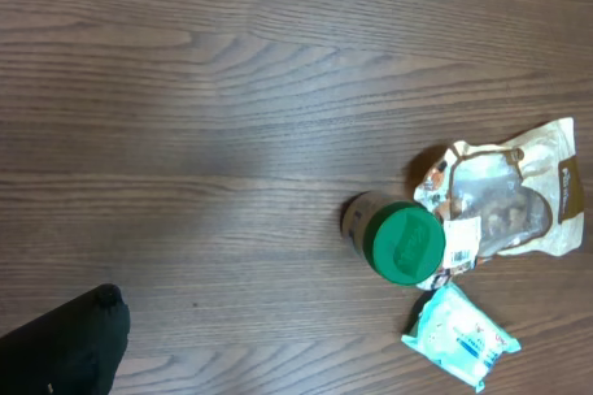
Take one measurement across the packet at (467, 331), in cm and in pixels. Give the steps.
True size ≈ 7.0 cm
Opposite edges: (438, 364), (483, 314)
Size in pixels = sqrt((483 - 438)^2 + (364 - 314)^2) = 67 px
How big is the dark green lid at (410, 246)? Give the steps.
True size ≈ 6.7 cm
Opposite edges: (368, 225), (440, 261)
Size in pixels = sqrt((440 - 368)^2 + (261 - 225)^2) = 80 px
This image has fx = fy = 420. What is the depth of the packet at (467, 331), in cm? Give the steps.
Depth = focal length * true size / size in pixels = 420 * 7.0 / 67 = 43.9 cm
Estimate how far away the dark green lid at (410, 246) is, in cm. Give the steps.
Depth = focal length * true size / size in pixels = 420 * 6.7 / 80 = 35.2 cm
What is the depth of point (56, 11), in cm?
32.6
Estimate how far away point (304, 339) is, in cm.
40.9
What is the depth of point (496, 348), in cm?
44.5
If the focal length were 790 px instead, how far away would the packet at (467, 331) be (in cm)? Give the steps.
Depth = focal length * true size / size in pixels = 790 * 7.0 / 67 = 82.5 cm
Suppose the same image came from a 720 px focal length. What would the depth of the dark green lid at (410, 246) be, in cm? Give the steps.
Depth = focal length * true size / size in pixels = 720 * 6.7 / 80 = 60.3 cm
